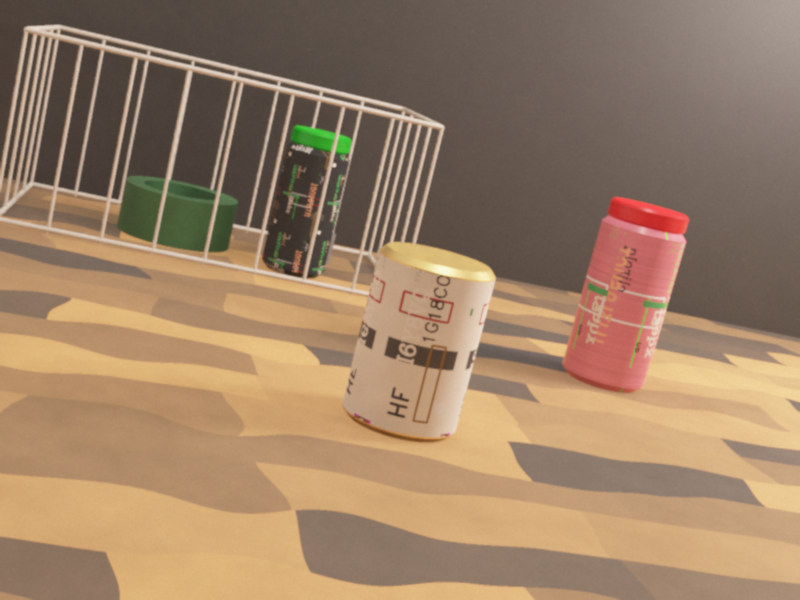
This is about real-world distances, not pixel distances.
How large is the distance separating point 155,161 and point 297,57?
0.195 meters

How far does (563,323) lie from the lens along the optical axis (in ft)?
3.975

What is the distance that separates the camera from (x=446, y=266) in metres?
0.690

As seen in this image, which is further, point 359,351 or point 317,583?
point 359,351

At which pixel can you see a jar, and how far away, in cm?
(625, 295), 94.5 cm

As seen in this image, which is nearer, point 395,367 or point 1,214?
point 395,367

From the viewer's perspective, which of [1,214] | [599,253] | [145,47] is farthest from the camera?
[145,47]

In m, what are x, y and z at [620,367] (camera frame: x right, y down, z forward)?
(0.181, 0.056, 0.956)

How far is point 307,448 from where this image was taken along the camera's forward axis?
654 millimetres

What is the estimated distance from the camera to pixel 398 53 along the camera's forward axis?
51.61 inches

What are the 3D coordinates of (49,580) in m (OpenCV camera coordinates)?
(-0.133, 0.107, 0.442)

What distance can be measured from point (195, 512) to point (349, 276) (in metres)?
0.660

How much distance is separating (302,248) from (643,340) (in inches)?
13.25

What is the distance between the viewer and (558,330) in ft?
3.832

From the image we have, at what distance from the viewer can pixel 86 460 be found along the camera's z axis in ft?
1.845

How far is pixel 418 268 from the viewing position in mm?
686

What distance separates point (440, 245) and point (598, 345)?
1.467 feet

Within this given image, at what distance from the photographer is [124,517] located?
511mm
